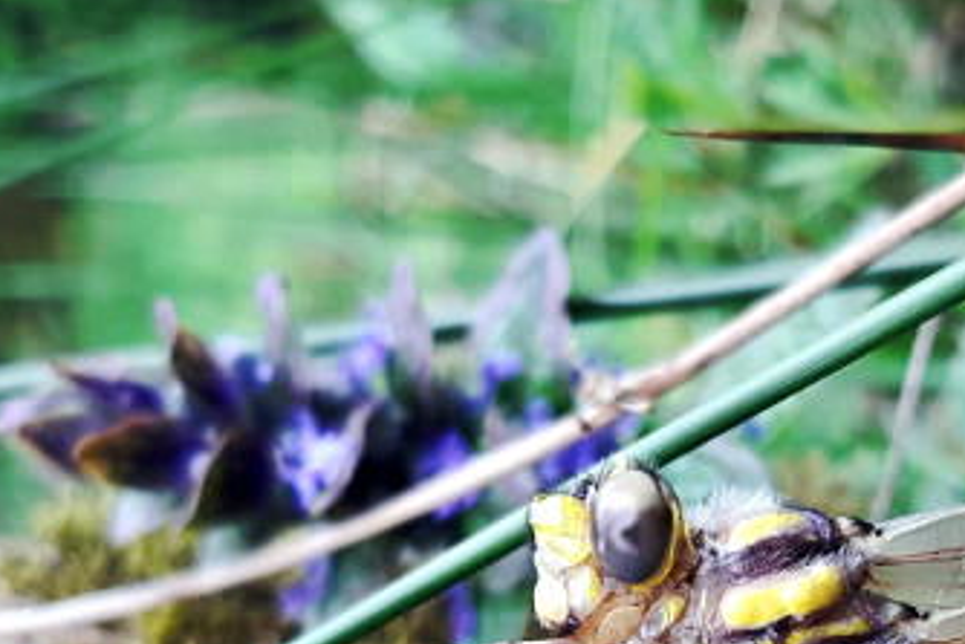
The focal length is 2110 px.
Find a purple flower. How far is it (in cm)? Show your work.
Position in the image: (316, 411)
Opposite edges: (44, 463), (570, 365)
Size in the image = sqrt((570 - 44)**2 + (463 - 365)**2) = 535 px
True size ~ 3.4 cm
Distance = focal length * true size / size in the image = 2110 * 3.4 / 535 = 13.4 cm
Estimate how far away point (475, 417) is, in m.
0.136
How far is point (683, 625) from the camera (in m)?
0.105
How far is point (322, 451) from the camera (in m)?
0.132
